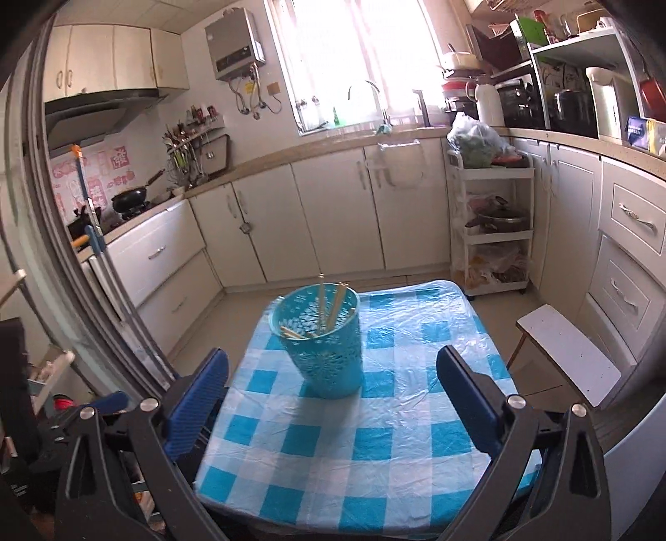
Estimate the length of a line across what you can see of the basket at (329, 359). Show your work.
Physical size ≈ 18.1 cm
Edge pixels: (313, 285), (318, 395)
Apparent size = √((318 - 313)² + (395 - 285)²) = 110 px
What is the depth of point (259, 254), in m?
1.48
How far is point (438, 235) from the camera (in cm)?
121.7
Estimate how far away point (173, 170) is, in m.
1.62
